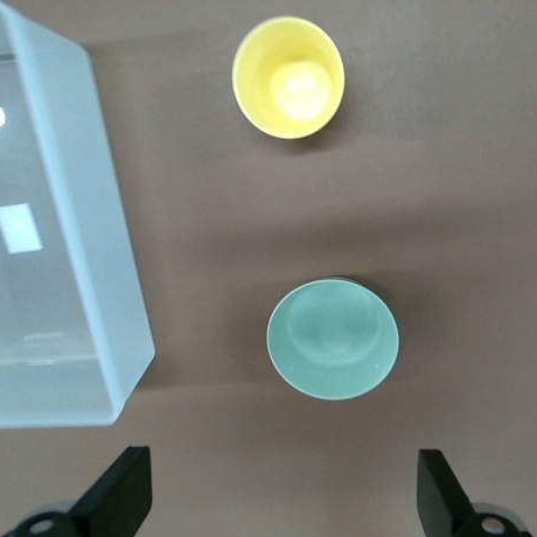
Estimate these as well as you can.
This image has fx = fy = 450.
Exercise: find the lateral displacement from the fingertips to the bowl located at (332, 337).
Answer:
right by 27 mm
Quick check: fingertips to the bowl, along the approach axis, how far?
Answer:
297 mm
